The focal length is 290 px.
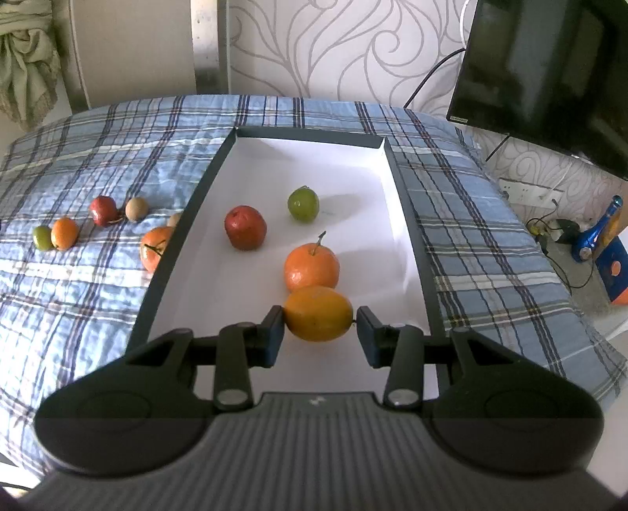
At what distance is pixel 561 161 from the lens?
668mm

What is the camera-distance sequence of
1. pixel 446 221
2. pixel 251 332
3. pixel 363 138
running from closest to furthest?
pixel 251 332 → pixel 446 221 → pixel 363 138

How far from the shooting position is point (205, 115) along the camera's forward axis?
392mm

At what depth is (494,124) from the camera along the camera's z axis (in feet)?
1.713

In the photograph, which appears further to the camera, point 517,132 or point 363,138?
point 517,132

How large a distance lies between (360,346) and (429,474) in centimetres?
15.3

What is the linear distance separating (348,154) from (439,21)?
422 millimetres

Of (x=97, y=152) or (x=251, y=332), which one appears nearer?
(x=251, y=332)

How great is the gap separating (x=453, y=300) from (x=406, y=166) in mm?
193

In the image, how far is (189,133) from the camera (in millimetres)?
368

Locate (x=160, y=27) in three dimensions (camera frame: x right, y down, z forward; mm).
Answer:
(-292, -397, 372)

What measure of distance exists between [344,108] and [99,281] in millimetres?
414

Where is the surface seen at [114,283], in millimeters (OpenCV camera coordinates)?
(-172, 35, 201)

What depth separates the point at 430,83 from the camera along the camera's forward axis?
53.7 centimetres

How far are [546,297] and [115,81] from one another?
784mm

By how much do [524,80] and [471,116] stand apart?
16.0 cm

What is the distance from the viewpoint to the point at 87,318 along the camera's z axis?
173mm

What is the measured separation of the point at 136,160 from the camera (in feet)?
1.043

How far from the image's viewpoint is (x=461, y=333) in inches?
3.17

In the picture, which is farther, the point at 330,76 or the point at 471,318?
the point at 330,76

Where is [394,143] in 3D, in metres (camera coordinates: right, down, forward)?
(0.106, -0.136, 0.382)

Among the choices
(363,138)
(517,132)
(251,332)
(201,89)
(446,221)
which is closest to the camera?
(251,332)

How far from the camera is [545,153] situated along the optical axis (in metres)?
0.651
